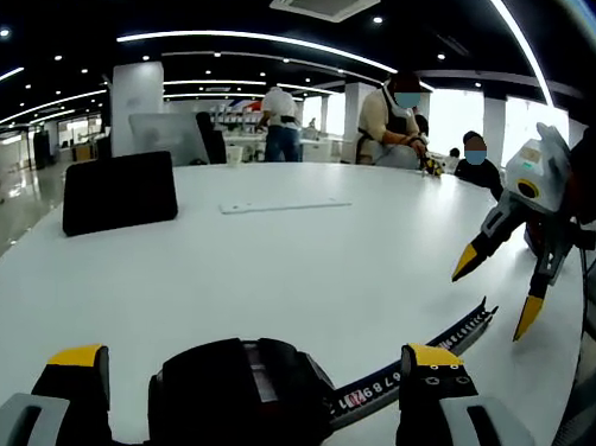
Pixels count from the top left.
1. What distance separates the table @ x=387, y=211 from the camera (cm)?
58.2 centimeters
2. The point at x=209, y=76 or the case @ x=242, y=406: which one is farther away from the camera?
The point at x=209, y=76
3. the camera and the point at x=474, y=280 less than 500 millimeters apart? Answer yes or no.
Yes
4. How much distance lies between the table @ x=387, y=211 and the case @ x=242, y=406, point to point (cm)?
57.4 centimeters
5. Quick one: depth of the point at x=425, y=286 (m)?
0.295 meters
